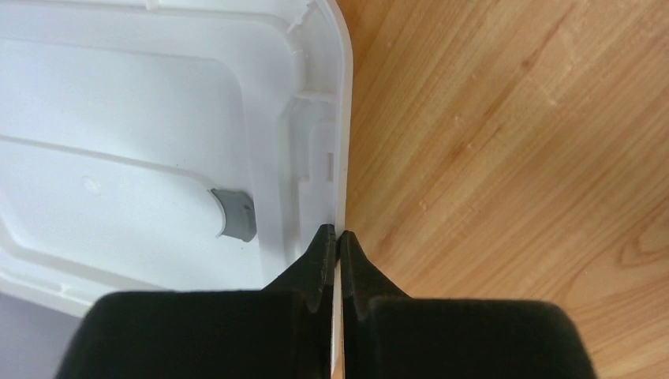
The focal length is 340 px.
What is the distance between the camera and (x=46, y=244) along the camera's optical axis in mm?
234

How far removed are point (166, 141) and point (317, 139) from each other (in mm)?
79

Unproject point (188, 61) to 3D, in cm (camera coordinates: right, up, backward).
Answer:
(-6.4, 5.5, -14.2)

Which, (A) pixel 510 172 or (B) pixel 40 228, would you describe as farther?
(B) pixel 40 228

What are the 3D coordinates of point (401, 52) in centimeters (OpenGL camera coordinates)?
(2.2, 4.9, -11.9)

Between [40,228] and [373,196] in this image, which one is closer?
[373,196]

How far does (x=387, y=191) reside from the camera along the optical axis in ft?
0.487

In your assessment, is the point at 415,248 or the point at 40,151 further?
the point at 40,151

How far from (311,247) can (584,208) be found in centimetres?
10.5

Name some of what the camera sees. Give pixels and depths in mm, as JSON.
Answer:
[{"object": "grey clip", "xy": [235, 215], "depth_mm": 174}]

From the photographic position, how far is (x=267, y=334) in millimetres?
32

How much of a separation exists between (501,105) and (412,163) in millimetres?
39

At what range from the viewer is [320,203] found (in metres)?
0.156

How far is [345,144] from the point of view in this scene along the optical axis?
0.133 meters

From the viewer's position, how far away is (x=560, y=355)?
0.098ft

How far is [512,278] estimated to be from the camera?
0.154 meters

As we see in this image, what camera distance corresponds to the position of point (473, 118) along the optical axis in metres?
0.124

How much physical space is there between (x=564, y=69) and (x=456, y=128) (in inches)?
1.49
